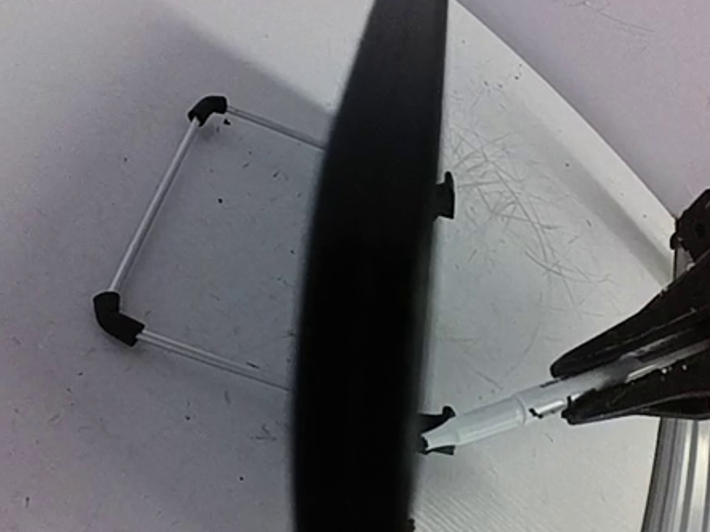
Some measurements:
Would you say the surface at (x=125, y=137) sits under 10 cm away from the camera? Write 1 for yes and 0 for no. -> 0
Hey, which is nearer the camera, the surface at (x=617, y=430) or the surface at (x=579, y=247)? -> surface at (x=617, y=430)
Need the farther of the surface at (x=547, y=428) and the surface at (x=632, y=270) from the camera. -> surface at (x=632, y=270)
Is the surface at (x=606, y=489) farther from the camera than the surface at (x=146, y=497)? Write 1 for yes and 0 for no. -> 1
